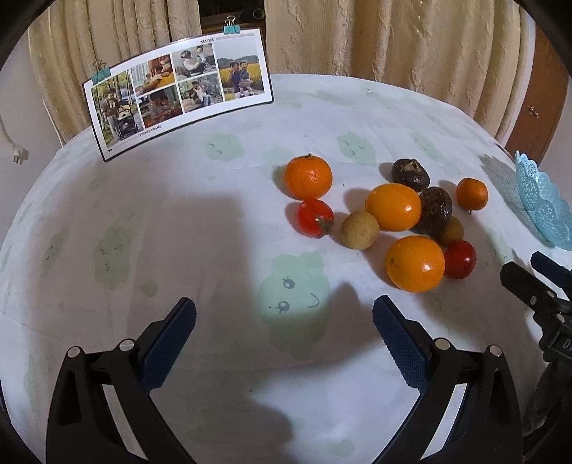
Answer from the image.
Query: Estimate, in the real 3D scene, the distance from pixel (429, 144) to pixel (285, 151).
Result: 22.4 centimetres
Query: I want to know how far pixel (413, 393) is from pixel (435, 129).
Result: 40.7 centimetres
Query: How far from the camera would you say pixel (437, 151) is?
Result: 24.6 centimetres
Query: What's the length of the vector from pixel (437, 151) to pixel (193, 118)?
Result: 36.7 centimetres
Query: What's the distance from my viewpoint to pixel (435, 129)?
Result: 29.6 centimetres
Query: Need the closer of pixel (429, 144) and pixel (413, 393) to the camera.
Result: pixel (413, 393)
